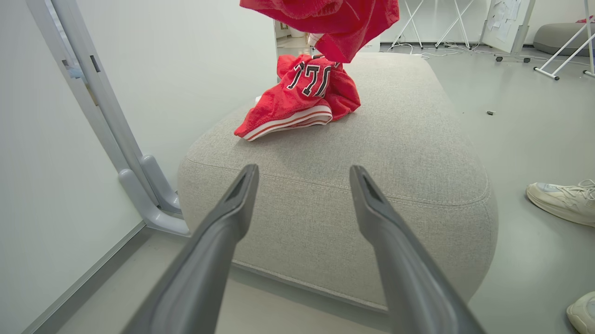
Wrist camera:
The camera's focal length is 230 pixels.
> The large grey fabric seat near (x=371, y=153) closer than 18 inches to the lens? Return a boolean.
True
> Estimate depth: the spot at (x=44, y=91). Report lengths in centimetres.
38 centimetres.
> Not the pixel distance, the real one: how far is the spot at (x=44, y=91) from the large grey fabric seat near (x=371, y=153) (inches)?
23 inches.
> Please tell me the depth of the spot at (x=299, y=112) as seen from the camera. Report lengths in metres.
0.37 metres.
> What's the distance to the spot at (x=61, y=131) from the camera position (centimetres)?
41 centimetres.
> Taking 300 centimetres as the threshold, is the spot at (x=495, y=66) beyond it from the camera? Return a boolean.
False
